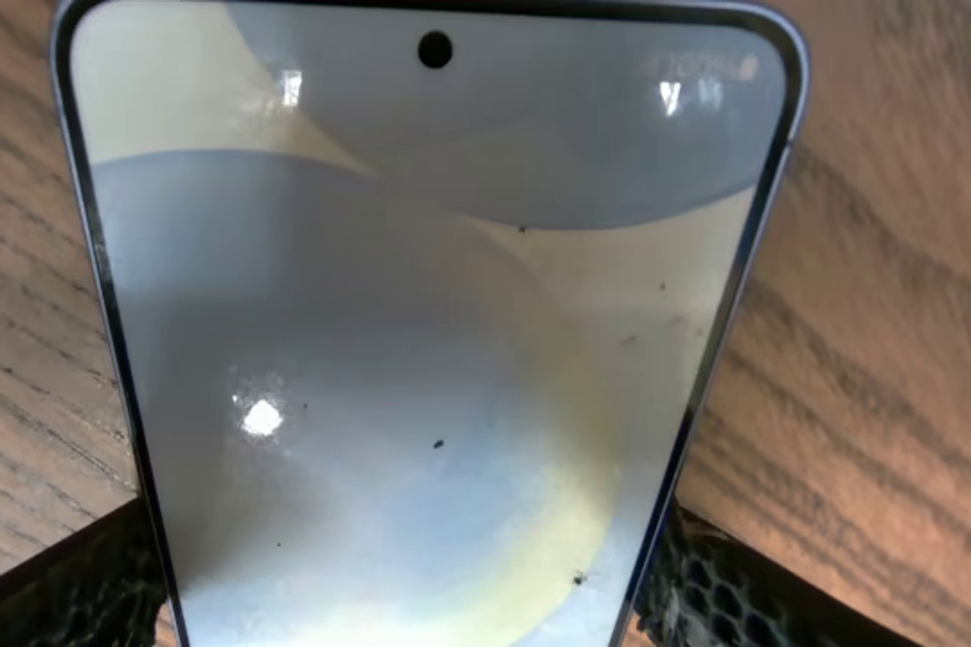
**Question:** tool tip to the phone at [423, 196], distance please
**Answer:** About 5.6 centimeters

